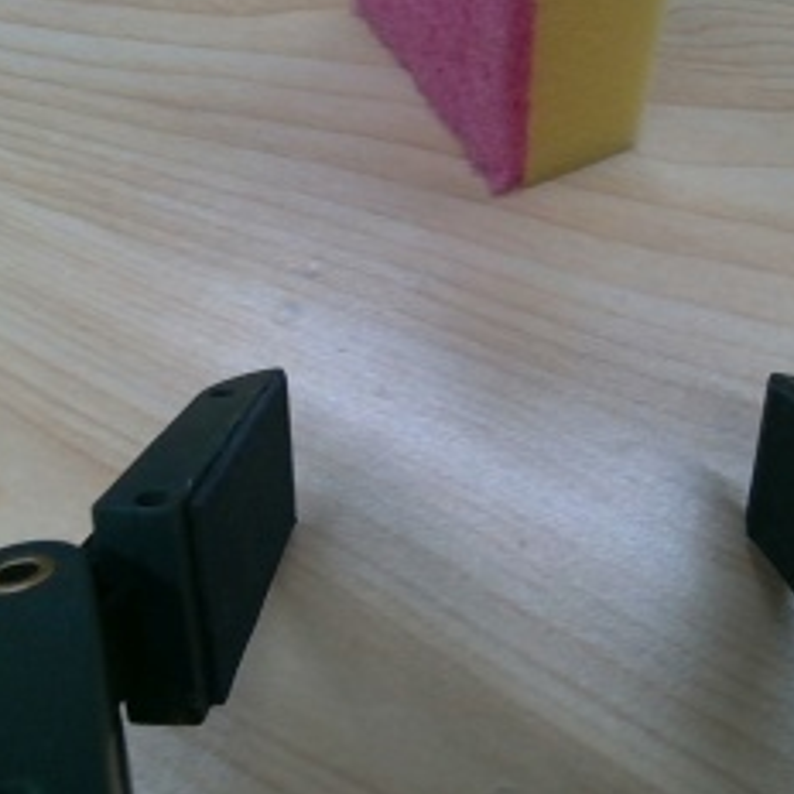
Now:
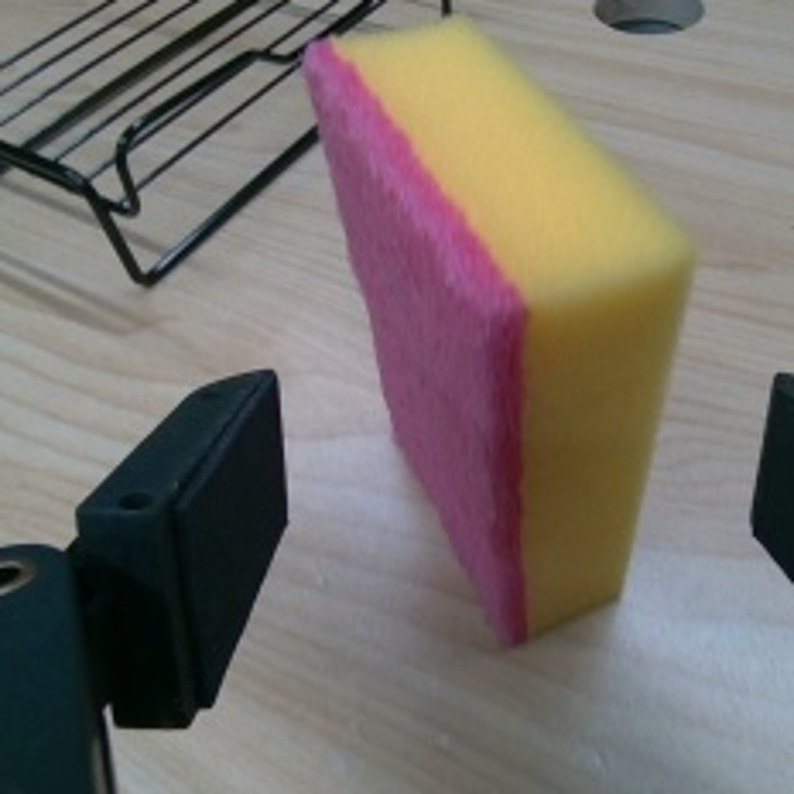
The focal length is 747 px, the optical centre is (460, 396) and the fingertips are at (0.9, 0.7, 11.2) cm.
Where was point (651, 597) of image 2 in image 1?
[672, 147]
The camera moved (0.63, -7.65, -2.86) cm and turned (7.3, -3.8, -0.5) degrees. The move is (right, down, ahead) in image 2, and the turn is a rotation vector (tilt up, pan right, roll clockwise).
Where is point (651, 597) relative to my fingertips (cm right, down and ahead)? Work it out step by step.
In image 1: (672, 147)
Lens distortion: small
With the camera's turn undone = (672, 147) rotated by (-7.3, 3.8, 0.5) degrees = (720, 247)
Parallax in y = 247 − 597 = -350 px
Pixels from centre = 247 − 396 = -149 px
Depth = (focal length × move down − pixels from centre × move ahead) ÷ parallax = (747 × (-7.65) − (-149) × (-2.86)) ÷ (-350) = (-5714.55 − 426.14) ÷ (-350) = -6140.69 ÷ (-350) = 17.5 cm
Right of the camera = (x − centre x) × depth ÷ focal length = (651 − 460) × 17.5 ÷ 747 = 4.5 cm
Down from the camera = (y − centre y) × depth ÷ focal length = (597 − 396) × 17.5 ÷ 747 = 4.7 cm
Offset = (right, down, depth) − fingertips = (4.5, 4.7, 17.5) − (0.9, 0.7, 11.2) = (3.6, 4.0, 6.3) cm
Would the fingertips close on that exact spot? no
